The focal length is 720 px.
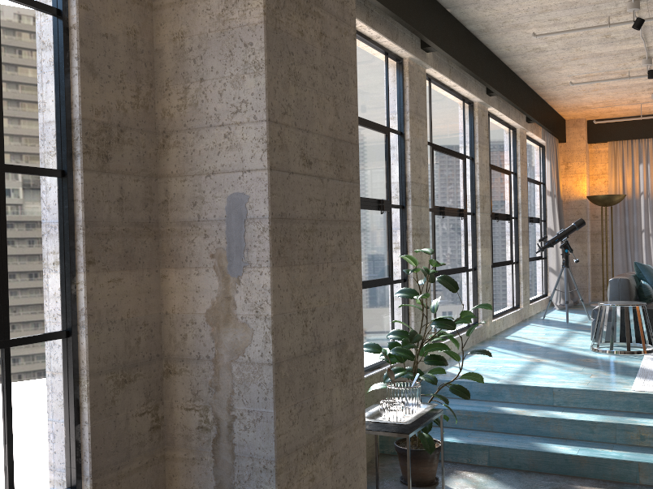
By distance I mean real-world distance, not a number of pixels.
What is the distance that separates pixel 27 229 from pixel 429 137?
4.74 m

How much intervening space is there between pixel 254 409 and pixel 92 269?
34.3 inches

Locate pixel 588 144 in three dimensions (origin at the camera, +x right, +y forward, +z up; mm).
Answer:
(4648, 12827, 1772)

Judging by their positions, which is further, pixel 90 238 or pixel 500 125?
pixel 500 125

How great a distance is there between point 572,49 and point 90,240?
21.6 feet

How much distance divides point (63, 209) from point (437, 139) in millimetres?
4797

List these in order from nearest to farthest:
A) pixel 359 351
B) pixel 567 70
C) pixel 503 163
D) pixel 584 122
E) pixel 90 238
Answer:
pixel 90 238, pixel 359 351, pixel 567 70, pixel 503 163, pixel 584 122

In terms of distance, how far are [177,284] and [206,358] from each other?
35 cm

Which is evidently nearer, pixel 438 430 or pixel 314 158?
pixel 314 158

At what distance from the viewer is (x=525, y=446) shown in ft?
16.3

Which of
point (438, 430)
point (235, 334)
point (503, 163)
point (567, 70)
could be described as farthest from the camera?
point (503, 163)

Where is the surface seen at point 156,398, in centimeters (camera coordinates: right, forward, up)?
(-75, 315, -68)

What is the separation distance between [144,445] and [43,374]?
1.98 ft

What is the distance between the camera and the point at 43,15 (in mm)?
2738

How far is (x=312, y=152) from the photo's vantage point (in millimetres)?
3287

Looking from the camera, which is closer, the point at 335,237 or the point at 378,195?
the point at 335,237

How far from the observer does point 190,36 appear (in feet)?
10.2

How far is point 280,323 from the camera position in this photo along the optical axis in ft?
9.84

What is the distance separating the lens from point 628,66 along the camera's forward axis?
8768 mm

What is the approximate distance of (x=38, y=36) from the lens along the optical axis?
2.71 m

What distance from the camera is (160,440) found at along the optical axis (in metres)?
3.17

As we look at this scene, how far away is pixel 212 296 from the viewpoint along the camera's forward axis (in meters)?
3.07

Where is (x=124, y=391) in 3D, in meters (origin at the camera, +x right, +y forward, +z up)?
(-0.84, 2.98, -0.61)
